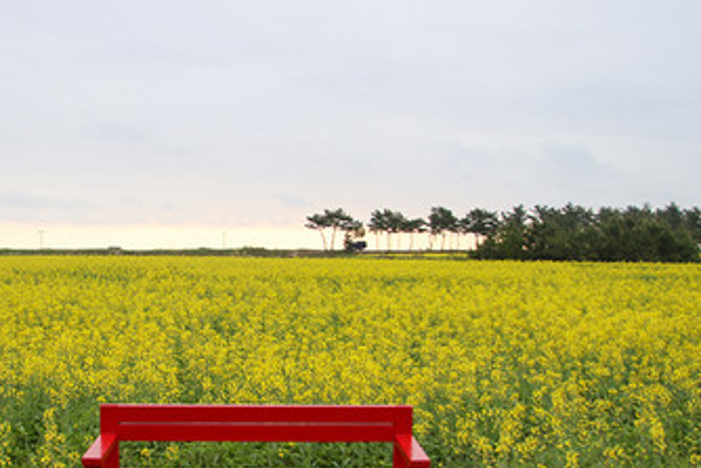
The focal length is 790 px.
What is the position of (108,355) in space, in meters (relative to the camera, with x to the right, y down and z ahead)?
(-3.18, 1.59, 10.04)

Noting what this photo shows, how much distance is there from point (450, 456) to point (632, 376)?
3556 mm

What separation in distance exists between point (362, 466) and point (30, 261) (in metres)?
42.6

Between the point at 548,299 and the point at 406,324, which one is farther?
the point at 548,299

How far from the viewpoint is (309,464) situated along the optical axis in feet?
22.8

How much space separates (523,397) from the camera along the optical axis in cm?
970

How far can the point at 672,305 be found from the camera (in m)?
18.8

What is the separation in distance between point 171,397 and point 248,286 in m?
14.6

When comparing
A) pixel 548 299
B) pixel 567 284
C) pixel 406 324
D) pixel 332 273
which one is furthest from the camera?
pixel 332 273

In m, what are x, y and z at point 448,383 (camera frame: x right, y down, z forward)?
(1.14, 1.77, 9.46)

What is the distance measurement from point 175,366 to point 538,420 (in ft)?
14.9

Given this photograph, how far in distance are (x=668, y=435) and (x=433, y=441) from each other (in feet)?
8.08

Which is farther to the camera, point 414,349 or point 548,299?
point 548,299

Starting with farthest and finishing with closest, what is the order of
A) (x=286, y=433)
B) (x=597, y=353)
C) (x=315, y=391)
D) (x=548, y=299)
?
(x=548, y=299) > (x=597, y=353) > (x=315, y=391) > (x=286, y=433)

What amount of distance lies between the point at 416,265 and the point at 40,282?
20.4 metres

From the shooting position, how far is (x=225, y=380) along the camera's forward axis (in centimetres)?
972

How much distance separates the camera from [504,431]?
749 centimetres

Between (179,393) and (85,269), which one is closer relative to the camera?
(179,393)

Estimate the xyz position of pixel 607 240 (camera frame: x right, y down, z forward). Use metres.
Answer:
(17.68, 0.59, 57.65)

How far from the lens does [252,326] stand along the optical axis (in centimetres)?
1426

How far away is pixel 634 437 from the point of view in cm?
832

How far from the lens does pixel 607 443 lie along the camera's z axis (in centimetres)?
791

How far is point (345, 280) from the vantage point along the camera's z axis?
27.8m
